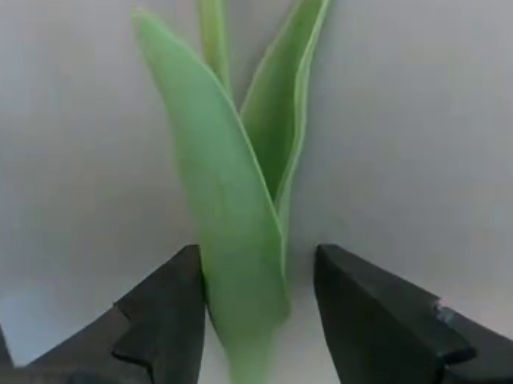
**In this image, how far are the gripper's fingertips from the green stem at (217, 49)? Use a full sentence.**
The green stem at (217, 49) sits 5.2cm from the gripper's fingertips.

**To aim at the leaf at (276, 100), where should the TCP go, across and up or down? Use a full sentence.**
Depth aside, aligning with the leaf at (276, 100) needs a move of 0.1cm right and 4.2cm up.

